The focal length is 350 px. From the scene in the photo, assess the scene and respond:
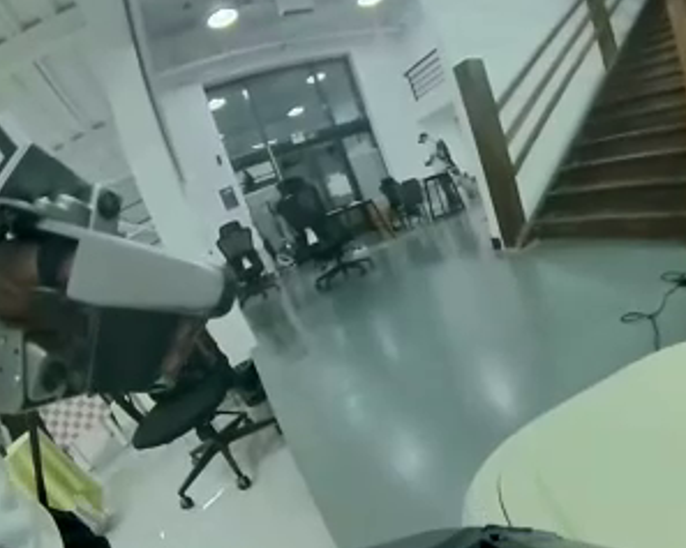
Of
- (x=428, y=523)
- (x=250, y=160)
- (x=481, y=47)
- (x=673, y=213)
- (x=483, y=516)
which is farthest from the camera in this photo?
(x=250, y=160)

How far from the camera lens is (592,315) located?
3.340ft

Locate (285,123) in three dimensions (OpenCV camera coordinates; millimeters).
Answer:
(-1291, -3081, 7528)

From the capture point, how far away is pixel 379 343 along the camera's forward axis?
170.7 cm

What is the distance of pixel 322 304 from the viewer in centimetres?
311.9

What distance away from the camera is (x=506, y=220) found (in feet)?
7.505

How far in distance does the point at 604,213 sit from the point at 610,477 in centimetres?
222.0

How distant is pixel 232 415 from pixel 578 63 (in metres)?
3.987

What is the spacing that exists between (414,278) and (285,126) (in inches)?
238.98

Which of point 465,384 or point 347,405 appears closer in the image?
point 465,384

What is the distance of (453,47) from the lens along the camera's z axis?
7.233 feet

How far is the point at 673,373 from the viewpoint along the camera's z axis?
0.541 feet

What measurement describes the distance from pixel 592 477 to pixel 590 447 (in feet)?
0.082

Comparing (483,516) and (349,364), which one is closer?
(483,516)

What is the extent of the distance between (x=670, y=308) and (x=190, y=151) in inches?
297.71

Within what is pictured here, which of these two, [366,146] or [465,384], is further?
[366,146]

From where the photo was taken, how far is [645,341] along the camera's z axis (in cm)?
74.4

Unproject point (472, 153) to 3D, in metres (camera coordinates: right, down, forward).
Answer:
(0.855, -0.884, 2.348)

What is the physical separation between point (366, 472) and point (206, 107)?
25.320 feet

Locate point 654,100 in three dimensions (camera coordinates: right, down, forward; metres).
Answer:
(2.147, -1.491, 1.852)

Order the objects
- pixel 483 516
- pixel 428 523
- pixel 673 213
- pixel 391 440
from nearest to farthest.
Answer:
1. pixel 483 516
2. pixel 428 523
3. pixel 391 440
4. pixel 673 213

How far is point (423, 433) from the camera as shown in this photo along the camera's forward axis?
2.955 feet

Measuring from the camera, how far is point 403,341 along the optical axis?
1591mm
